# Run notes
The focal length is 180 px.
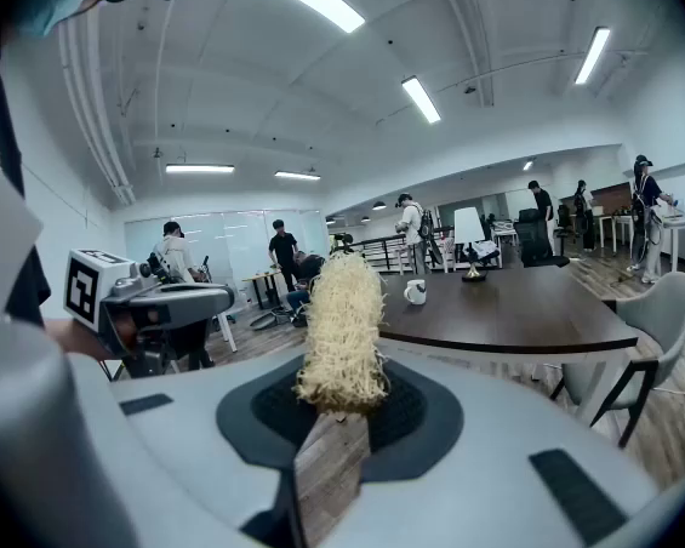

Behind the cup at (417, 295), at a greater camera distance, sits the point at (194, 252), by nine feet.
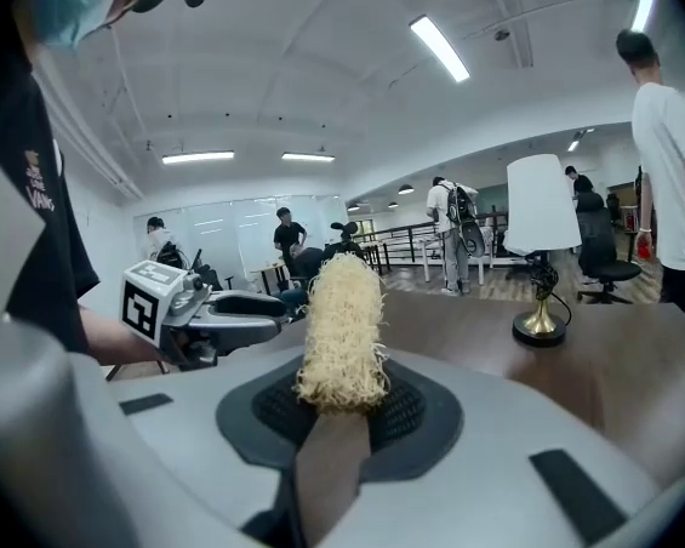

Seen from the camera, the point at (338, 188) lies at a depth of seventeen feet.
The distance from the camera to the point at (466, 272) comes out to seven feet.
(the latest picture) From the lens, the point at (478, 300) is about two feet away.
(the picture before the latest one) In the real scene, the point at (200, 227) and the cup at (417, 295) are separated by fifteen feet, point to point.
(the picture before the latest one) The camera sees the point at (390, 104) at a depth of nine feet.
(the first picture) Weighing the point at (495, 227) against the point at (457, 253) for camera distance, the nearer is the point at (495, 227).
